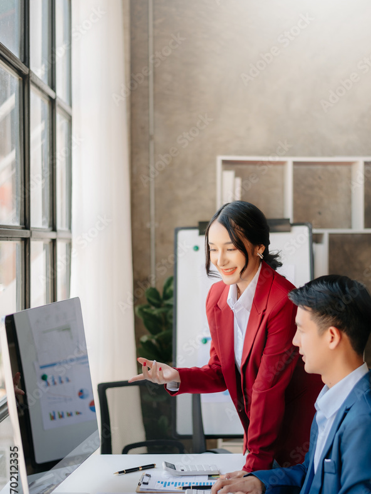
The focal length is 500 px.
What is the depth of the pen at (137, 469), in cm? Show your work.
Edge pixels: (114, 473), (155, 465)
Real size across the view ≈ 13.0 cm
Apparent size = √((155 − 114)² + (473 − 465)²) = 42 px
Depth = focal length × real size / apparent size = 500 × 13.0 / 42 = 154.8 cm
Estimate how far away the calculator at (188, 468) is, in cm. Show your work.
Edge pixels: (162, 468), (219, 471)
Real size across the view ≈ 17.3 cm
Apparent size = √((219 − 162)² + (471 − 468)²) = 57 px
Depth = focal length × real size / apparent size = 500 × 17.3 / 57 = 151.8 cm
